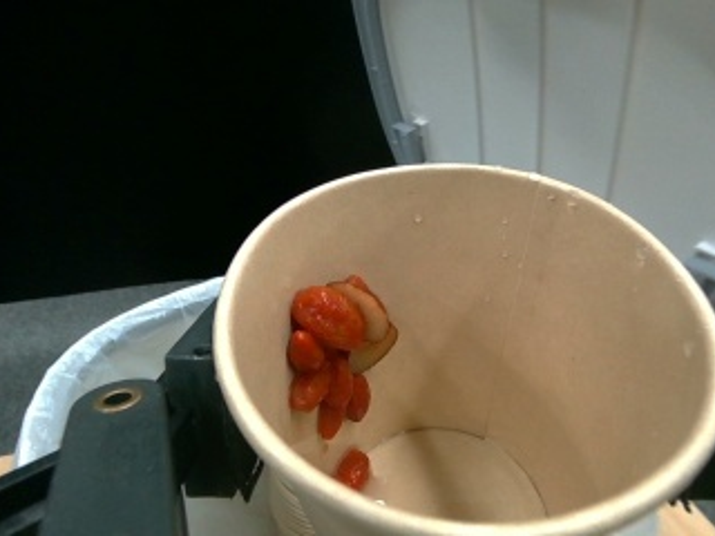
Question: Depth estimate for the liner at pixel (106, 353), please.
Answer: 20.5cm

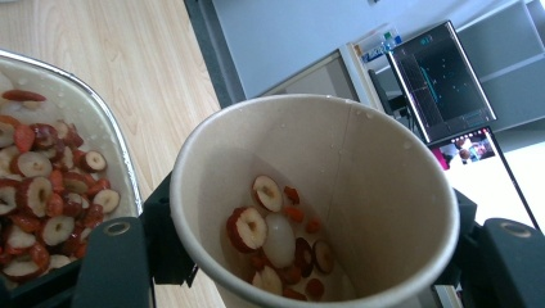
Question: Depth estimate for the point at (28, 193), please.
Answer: 11.9cm

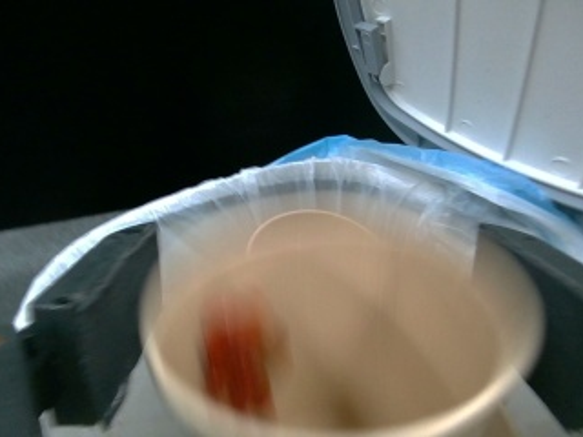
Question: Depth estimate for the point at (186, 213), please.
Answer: 20.0cm

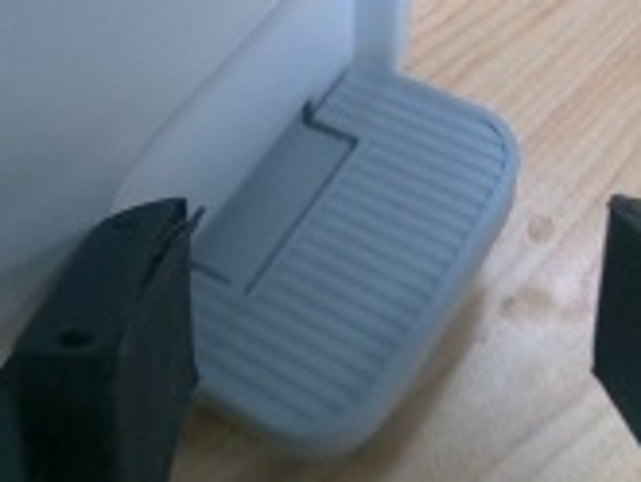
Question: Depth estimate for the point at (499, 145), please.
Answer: 14.3cm

